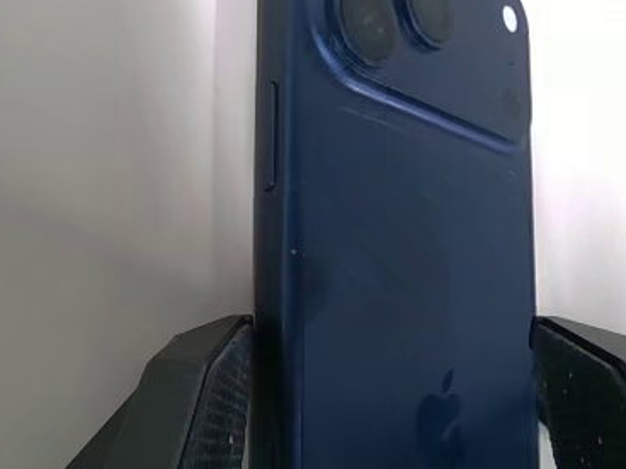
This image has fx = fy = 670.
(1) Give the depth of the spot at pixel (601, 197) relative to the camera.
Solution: It's 0.192 m away.
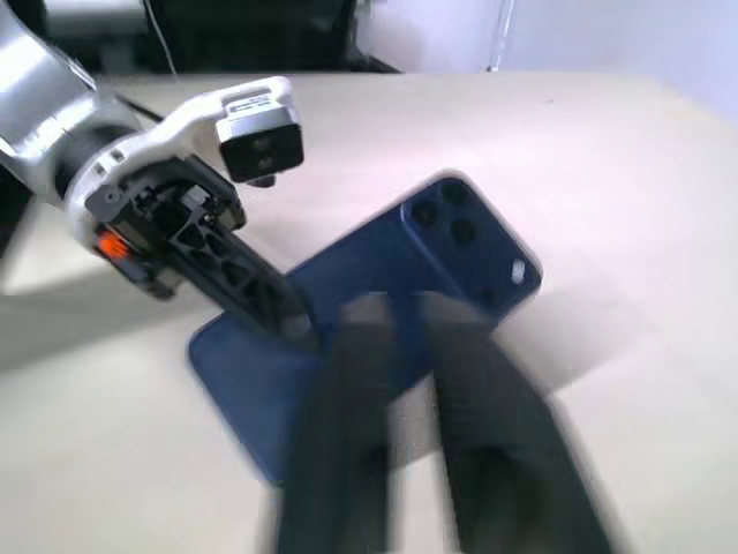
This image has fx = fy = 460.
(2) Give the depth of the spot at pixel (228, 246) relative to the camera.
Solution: It's 0.179 m away.
